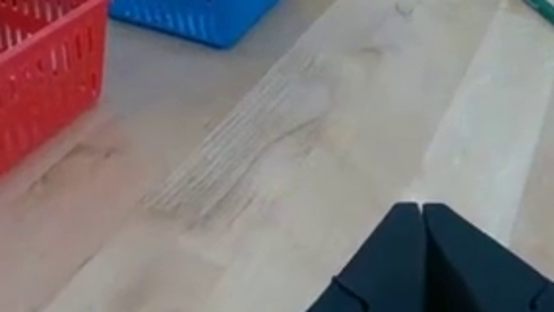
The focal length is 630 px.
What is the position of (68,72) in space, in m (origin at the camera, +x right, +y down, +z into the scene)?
(-0.087, -0.036, 0.279)

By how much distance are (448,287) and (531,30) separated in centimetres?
32.5

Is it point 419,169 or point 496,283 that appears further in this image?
point 419,169

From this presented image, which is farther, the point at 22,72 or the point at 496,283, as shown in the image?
the point at 22,72

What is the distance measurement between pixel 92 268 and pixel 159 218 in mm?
32

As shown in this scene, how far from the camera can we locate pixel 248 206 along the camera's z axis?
261mm

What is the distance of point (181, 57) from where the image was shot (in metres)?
0.340

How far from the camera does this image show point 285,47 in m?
0.349

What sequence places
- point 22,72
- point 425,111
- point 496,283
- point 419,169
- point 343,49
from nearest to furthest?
point 496,283
point 22,72
point 419,169
point 425,111
point 343,49

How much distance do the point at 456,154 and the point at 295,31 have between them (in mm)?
128

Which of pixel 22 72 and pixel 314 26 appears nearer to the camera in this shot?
pixel 22 72

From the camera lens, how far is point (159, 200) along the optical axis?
0.265 meters

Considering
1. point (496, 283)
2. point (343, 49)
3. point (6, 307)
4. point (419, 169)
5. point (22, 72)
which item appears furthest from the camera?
point (343, 49)

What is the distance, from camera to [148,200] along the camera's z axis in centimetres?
26.5

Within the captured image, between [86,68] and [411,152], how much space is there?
0.491 ft

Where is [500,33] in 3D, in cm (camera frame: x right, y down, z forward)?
(13.4, -7.3, 35.9)

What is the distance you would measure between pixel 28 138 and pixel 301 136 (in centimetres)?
11.5

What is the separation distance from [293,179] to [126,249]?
0.072m

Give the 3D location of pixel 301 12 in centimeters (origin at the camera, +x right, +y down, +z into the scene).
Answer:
(1.5, -8.6, 37.6)

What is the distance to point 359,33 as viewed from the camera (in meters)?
0.359

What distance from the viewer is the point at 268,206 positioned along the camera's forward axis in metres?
0.261

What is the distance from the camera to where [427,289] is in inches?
3.24

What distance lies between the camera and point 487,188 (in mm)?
265
